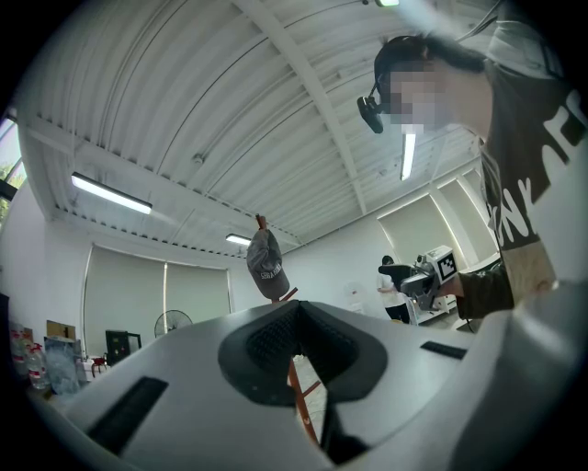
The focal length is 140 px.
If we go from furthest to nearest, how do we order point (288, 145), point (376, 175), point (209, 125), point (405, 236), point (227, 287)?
point (227, 287), point (405, 236), point (376, 175), point (288, 145), point (209, 125)

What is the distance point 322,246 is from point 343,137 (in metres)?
2.745

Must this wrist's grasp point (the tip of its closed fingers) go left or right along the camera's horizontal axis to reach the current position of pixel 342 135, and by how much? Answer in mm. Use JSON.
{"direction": "right", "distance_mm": 509}

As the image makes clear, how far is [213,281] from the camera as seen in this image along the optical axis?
11.352 feet

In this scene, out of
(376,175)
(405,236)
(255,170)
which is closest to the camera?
(255,170)

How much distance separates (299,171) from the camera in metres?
1.899

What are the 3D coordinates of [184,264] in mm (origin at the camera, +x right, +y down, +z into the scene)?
(-2806, 757, 2899)

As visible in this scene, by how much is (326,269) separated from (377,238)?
1442 mm

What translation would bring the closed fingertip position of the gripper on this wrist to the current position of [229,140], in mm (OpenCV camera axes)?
(-723, -1067, 1129)

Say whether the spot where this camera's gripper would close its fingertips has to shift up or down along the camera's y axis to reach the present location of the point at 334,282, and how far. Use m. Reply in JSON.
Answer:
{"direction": "down", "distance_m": 1.126}

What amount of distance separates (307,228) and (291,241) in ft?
1.724

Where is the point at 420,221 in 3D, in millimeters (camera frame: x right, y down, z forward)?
(2895, -307, 2583)

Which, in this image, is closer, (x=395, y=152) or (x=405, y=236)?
(x=395, y=152)

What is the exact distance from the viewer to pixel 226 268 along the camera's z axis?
380.8cm

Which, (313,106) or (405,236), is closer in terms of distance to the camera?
(313,106)

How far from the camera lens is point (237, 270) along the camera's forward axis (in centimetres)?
406.6

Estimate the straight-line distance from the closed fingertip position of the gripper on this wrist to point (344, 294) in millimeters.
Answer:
3371

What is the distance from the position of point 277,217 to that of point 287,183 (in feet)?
2.920

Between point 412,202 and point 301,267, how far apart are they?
3.329 metres

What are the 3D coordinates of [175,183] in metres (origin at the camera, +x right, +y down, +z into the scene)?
(-1.582, -0.673, 1.434)

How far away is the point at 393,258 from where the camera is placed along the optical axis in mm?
2693

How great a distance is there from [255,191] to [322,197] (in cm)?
125.4

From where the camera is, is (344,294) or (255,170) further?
(344,294)

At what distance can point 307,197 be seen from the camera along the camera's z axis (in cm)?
245.8

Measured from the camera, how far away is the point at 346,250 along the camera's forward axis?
3.304 metres

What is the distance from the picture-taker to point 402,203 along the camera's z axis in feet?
9.445

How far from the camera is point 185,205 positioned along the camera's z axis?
71.53 inches
